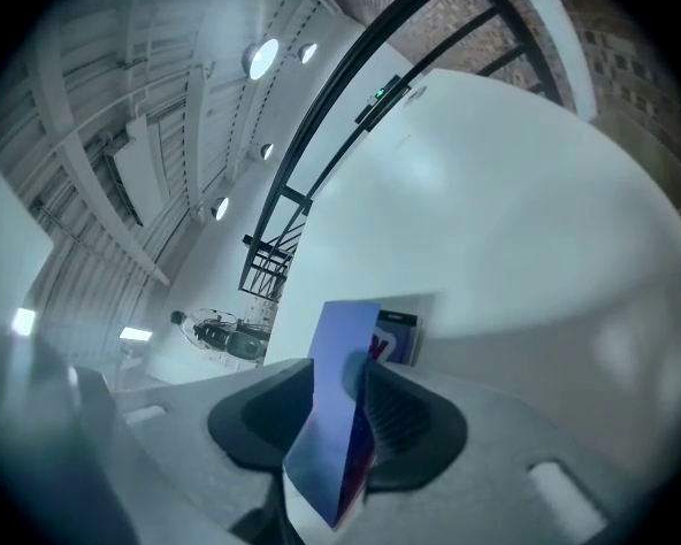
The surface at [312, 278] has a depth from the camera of 33.9 cm.
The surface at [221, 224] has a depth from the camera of 421.3 cm.
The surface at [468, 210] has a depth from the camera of 10.8 cm.
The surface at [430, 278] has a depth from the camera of 12.0 cm.
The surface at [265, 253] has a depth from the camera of 380.7 cm.
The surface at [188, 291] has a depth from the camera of 343.1 cm.
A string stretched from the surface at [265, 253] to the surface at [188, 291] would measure 221.5 cm.
